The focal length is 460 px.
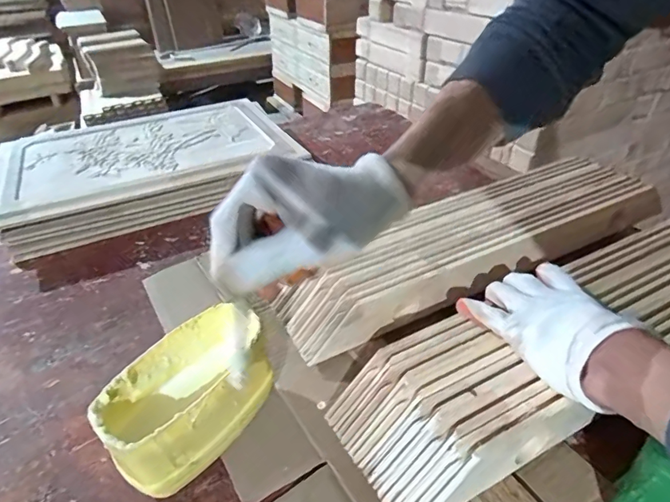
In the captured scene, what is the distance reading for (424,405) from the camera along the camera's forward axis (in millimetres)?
364

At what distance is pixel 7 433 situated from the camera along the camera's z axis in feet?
1.361

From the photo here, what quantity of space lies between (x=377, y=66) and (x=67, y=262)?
1.511m

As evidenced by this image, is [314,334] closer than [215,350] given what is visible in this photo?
No

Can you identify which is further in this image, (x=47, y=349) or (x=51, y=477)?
(x=47, y=349)

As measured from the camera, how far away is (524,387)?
1.226ft

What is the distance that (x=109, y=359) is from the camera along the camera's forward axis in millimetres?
488

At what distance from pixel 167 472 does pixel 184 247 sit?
1.256 feet

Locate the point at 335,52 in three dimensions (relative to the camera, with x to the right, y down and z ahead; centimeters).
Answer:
(-0.2, -95.4, 221.1)

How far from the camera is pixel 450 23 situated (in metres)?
1.478

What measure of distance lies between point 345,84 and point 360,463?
220.2 cm

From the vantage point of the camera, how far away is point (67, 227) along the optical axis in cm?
64.0

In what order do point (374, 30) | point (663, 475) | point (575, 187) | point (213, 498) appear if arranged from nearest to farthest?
point (663, 475) → point (213, 498) → point (575, 187) → point (374, 30)

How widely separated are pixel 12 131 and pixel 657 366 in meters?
2.832

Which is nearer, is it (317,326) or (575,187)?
(317,326)

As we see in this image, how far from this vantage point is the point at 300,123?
1044 mm

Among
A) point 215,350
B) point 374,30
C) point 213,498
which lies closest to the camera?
point 213,498

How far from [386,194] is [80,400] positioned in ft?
1.222

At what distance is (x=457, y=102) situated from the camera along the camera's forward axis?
1.040ft

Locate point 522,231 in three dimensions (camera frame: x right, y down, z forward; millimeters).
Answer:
(222, -24, 559)

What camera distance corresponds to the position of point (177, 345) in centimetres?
39.5

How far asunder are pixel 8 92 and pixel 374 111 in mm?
2082

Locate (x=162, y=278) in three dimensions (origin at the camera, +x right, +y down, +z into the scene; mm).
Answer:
(-229, 36, 600)
